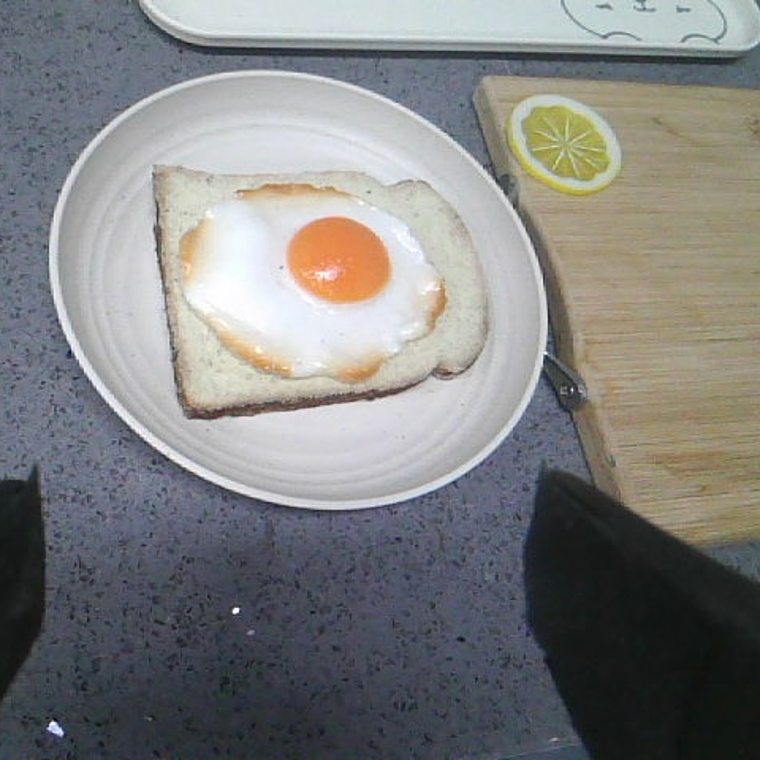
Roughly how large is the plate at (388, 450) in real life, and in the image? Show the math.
Physical span ≈ 19.7 cm
Edge pixels: (55, 208), (539, 369)
Span in the image = √((539 − 55)² + (369 − 208)²) = 510 px
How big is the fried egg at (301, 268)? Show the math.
Physical span ≈ 9.0 cm
Edge pixels: (244, 192), (377, 370)
Span in the image = √((377 − 244)² + (370 − 192)²) = 222 px
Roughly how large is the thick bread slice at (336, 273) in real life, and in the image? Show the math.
Physical span ≈ 13.5 cm
Edge pixels: (164, 295), (475, 256)
Span in the image = √((475 − 164)² + (295 − 256)²) = 313 px
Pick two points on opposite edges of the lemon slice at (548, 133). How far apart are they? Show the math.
Physical span ≈ 6.0 cm
Edge pixels: (512, 110), (615, 175)
Span in the image = √((615 − 512)² + (175 − 110)²) = 122 px
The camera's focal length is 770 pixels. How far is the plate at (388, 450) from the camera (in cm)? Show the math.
Depth = focal length × physical span / span in the image = 770 × 19.7 / 510 = 29.7 cm
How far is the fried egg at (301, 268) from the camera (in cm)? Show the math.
Depth = focal length × physical span / span in the image = 770 × 9.0 / 222 = 31.2 cm
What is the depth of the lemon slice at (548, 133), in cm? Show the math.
Depth = focal length × physical span / span in the image = 770 × 6.0 / 122 = 37.9 cm
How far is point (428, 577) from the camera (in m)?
0.285
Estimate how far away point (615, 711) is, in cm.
8.5
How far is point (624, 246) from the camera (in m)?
0.366
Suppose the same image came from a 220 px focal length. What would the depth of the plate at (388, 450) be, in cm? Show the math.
Depth = focal length × physical span / span in the image = 220 × 19.7 / 510 = 8.5 cm
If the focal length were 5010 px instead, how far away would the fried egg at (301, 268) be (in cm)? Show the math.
Depth = focal length × physical span / span in the image = 5010 × 9.0 / 222 = 203.1 cm
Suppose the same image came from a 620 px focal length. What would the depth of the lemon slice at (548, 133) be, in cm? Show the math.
Depth = focal length × physical span / span in the image = 620 × 6.0 / 122 = 30.5 cm
